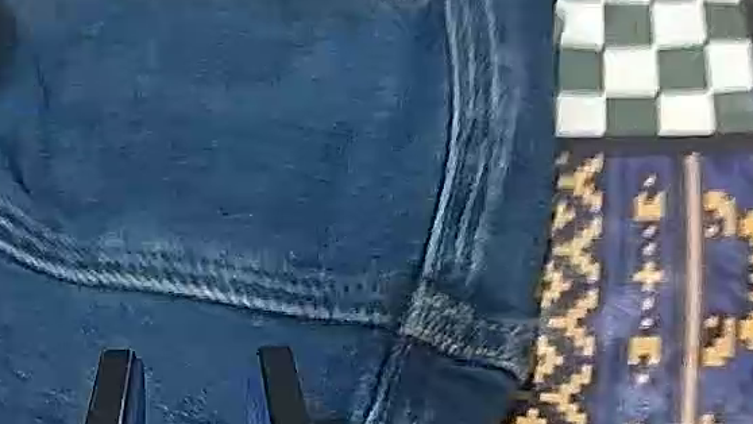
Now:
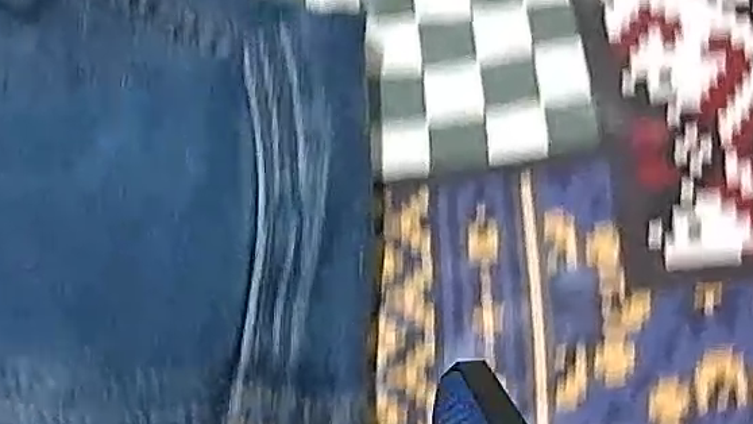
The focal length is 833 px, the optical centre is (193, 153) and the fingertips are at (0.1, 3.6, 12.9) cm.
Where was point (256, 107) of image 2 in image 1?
[455, 48]
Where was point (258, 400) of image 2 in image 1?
[437, 311]
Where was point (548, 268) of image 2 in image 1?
[707, 239]
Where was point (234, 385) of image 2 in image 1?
[415, 292]
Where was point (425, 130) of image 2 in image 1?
[603, 99]
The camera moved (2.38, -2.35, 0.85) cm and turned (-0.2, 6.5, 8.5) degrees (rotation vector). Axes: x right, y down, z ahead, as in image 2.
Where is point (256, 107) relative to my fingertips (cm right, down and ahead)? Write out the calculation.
In image 1: (455, 48)
Lens distortion: small
Without the rotation = (455, 48) rotated by (0.2, -6.5, -8.5) degrees = (337, 18)
Parallax in y = 18 − 107 = -89 px
Pixels from centre = 18 − 153 = -135 px
Depth = (focal length × move down − pixels from centre × move ahead) / parallax = (833 × (-2.35) − (-135) × 0.85) / (-89) = (-1957.55 − (-114.75)) / (-89) = -1842.8 / (-89) = 20.7 cm
Right of the camera = (x − centre x) × depth / focal length = (256 − 193) × 20.7 / 833 = 1.6 cm
Down from the camera = (y − centre y) × depth / focal length = (107 − 153) × 20.7 / 833 = -1.1 cm
From the fingertips = (right, down, depth) − fingertips = (1.6, -1.1, 20.7) − (0.1, 3.6, 12.9) = (1.5, -4.7, 7.8) cm
Between the fingers? no
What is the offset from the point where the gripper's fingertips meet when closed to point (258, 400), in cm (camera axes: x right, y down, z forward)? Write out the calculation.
In image 1: (437, 311)
Lens distortion: small
Without the rotation = (437, 311) rotated by (0.2, -6.5, -8.5) degrees = (357, 274)
Parallax in y = 274 − 400 = -126 px
Pixels from centre = 274 − 153 = 121 px
Depth = (focal length × move down − pixels from centre × move ahead) / parallax = (833 × (-2.35) − 121 × 0.85) / (-126) = (-1957.55 − 102.85) / (-126) = -2060.4 / (-126) = 16.4 cm
Right of the camera ≈ 1.3 cm
Down from the camera ≈ 5.0 cm
From the fingertips = (right, down, depth) − fingertips = (1.3, 5.0, 16.4) − (0.1, 3.6, 12.9) = (1.2, 1.4, 3.5) cm
Between the fingers? no
